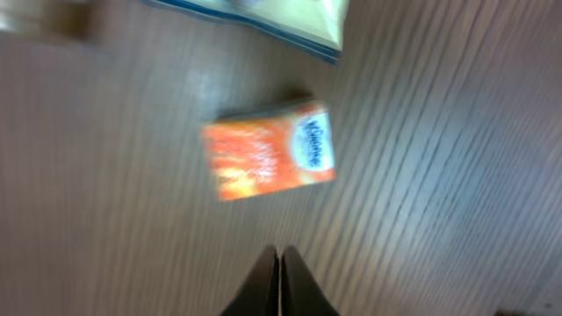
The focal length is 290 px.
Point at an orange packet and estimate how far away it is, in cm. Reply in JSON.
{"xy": [270, 153], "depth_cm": 17.1}
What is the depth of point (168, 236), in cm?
21.4
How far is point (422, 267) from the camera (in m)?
0.231
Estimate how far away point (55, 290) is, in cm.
22.8
